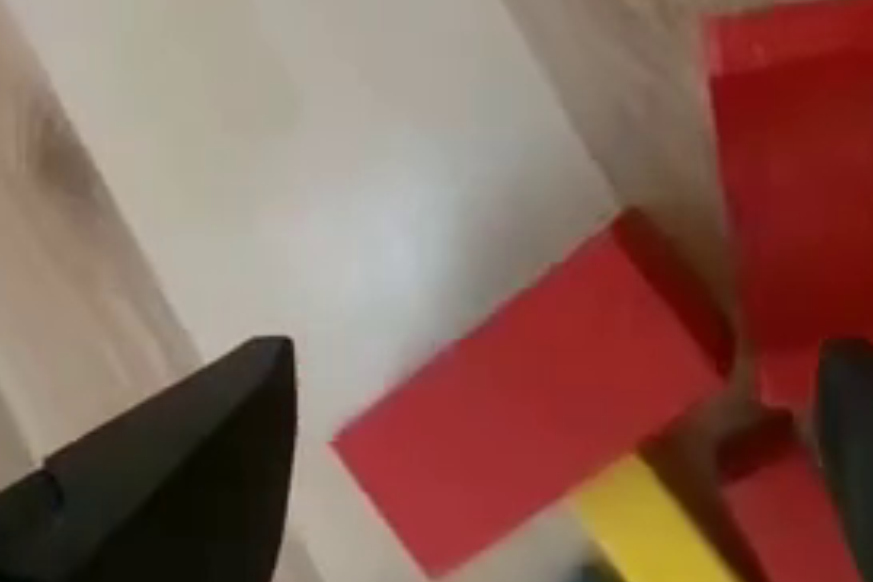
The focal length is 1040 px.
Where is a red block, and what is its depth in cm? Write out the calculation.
Position in the image: (599, 353)
Edge pixels: (483, 323), (594, 471)
Size in pixels = sqrt((594 - 483)**2 + (471 - 323)**2) = 185 px
True size ~ 3.0 cm
Distance = focal length * true size / size in pixels = 1040 * 3.0 / 185 = 16.9 cm
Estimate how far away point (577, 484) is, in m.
0.17
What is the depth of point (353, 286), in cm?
20.3
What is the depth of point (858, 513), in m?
0.10
